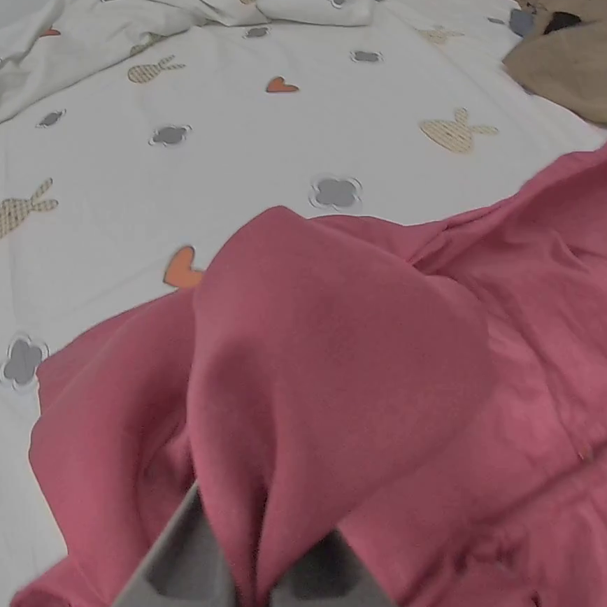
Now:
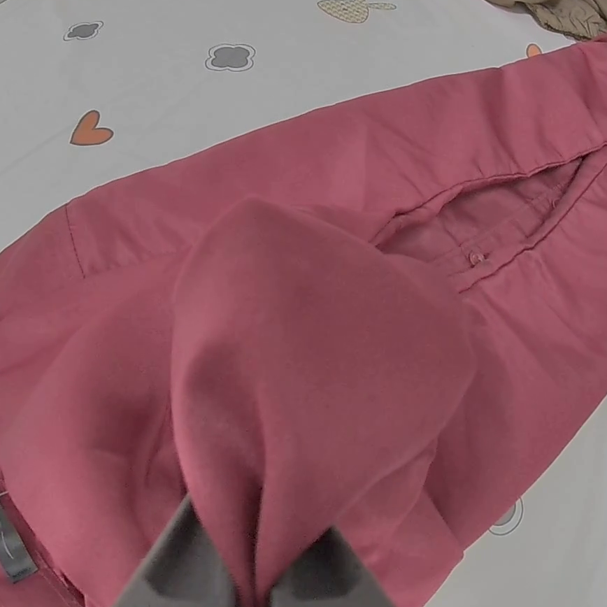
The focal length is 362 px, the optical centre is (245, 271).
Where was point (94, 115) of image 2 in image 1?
[188, 251]
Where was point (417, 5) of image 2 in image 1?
[518, 126]
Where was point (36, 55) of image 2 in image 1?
[118, 157]
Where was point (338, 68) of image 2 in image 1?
[452, 212]
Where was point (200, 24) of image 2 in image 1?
[298, 144]
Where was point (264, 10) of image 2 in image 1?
[365, 131]
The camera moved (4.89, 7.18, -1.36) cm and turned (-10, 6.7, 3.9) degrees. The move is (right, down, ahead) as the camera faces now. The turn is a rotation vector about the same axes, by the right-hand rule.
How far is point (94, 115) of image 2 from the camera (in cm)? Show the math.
Same point in image 1: (188, 251)
Lens distortion: too large to triangulate
Estimated depth: about 28.0 cm
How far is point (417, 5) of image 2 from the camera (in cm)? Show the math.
Same point in image 1: (518, 126)
Lens distortion: too large to triangulate
Estimated depth: about 32.9 cm
